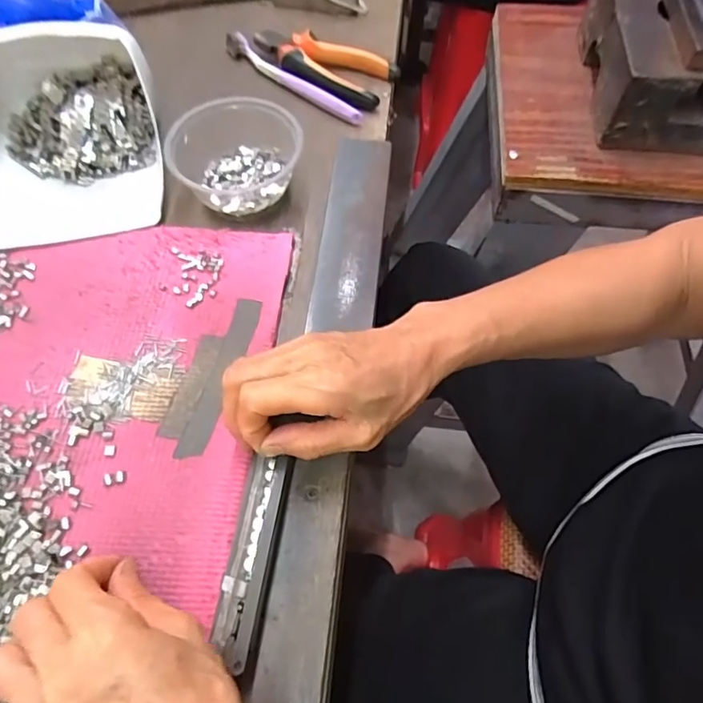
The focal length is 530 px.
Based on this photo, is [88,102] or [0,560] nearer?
[0,560]

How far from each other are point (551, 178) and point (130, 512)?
47.0 centimetres

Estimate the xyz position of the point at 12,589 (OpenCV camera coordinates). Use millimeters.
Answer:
(-192, 135, 299)

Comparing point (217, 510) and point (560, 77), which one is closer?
point (217, 510)

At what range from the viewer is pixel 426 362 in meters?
0.308

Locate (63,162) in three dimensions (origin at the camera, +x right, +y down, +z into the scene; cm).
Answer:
(-24.6, -16.2, 45.3)

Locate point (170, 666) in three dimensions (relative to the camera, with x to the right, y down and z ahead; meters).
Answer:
(-0.077, 0.134, 0.225)

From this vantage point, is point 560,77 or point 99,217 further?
point 560,77

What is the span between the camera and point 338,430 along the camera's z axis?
298mm

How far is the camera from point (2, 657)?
0.240 m

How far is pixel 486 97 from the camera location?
73.3 centimetres

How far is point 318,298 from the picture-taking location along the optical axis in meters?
0.404

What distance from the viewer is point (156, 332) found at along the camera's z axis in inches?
15.07

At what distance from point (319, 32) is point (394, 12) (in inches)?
3.42

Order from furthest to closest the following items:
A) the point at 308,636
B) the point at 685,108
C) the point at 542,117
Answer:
the point at 542,117
the point at 685,108
the point at 308,636

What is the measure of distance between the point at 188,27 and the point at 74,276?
0.345 metres

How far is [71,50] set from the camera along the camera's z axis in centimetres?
46.1

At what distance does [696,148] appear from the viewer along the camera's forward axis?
0.525m

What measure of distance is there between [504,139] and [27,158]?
0.450 metres

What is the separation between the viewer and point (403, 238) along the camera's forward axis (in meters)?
1.045

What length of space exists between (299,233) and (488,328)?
0.618 ft

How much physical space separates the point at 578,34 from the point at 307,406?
60.4 cm

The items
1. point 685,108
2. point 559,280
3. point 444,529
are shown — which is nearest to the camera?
point 559,280
